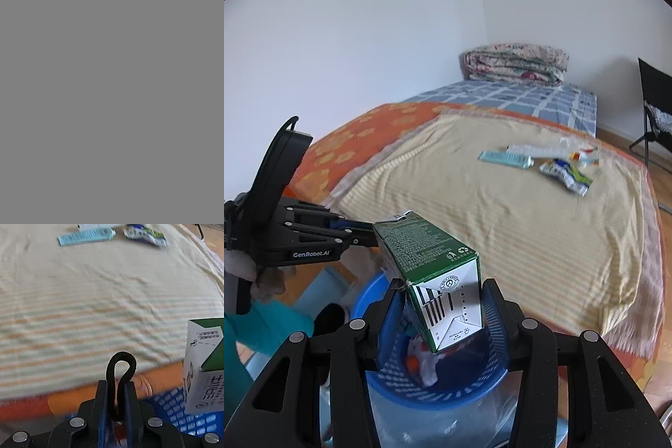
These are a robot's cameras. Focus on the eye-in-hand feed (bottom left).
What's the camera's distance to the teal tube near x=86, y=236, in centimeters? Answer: Roughly 30.3 cm.
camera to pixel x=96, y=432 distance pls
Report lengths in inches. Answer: Roughly 2.8 in.
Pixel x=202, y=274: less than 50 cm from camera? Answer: Yes.
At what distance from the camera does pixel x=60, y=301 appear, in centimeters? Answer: Roughly 21.9 cm.
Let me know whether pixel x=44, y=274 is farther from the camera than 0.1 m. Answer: Yes.
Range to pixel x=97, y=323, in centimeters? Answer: Roughly 21.4 cm.
